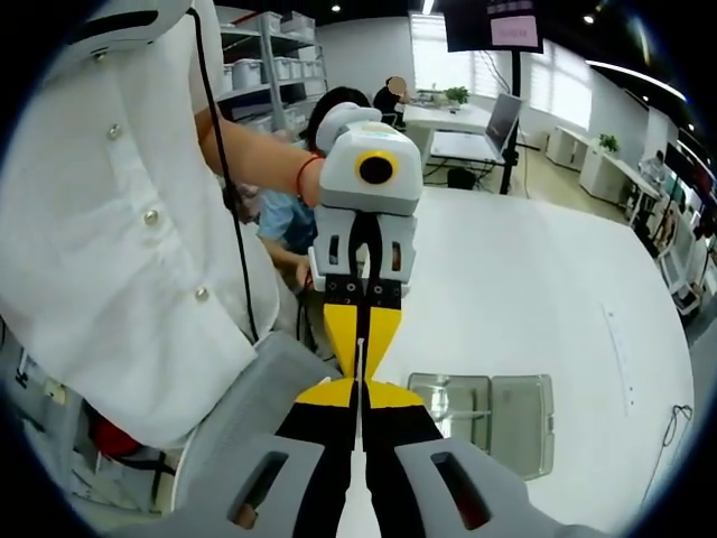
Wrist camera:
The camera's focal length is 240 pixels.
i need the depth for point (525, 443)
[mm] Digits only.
201
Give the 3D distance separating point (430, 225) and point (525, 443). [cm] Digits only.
51.8
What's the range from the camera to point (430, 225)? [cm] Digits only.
57.5
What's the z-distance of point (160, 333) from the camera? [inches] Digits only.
5.6
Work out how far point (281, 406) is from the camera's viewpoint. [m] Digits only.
0.243
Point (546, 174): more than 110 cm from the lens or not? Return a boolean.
true
